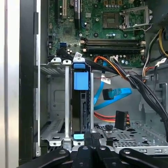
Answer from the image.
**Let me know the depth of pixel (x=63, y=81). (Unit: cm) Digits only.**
35.8

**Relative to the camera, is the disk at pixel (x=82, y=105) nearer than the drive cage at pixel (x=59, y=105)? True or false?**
true

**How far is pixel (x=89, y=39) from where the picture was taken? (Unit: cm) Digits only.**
34.0

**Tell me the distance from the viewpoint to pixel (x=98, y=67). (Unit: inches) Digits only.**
11.4

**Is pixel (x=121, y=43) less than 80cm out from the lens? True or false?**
true

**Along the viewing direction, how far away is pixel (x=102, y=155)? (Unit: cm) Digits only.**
10.3

